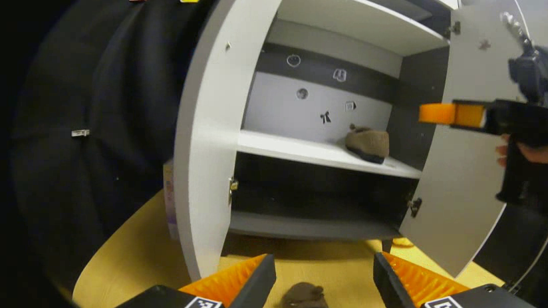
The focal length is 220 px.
If I'm looking through this camera, how far away is the spot at pixel <336, 36>? No need to be exact.
Answer:
59 cm
i need the depth for the spot at pixel <341, 133>
No need to be exact.
Answer:
68 cm
Which one is closer up, the spot at pixel <471, 145> or the spot at pixel <213, 279>?
Answer:
the spot at pixel <213, 279>
How distant is the spot at pixel <213, 279> from the spot at pixel <344, 120>? No need to be exact.
Answer:
66 cm
what is distance of the spot at pixel <344, 251> to the camera
No need to be exact.
Answer:
55 cm
What's the distance to the spot at pixel <206, 155> from the camera position? No need to be exact.
Answer:
22 cm
Give an estimate of the distance between the spot at pixel <344, 251> and the spot at pixel <471, 145>. No need to be exact.
Answer:
49 cm
Check whether the distance from the camera to the spot at pixel <344, 120> exceeds 88 cm. Answer yes or no.
Answer:
no
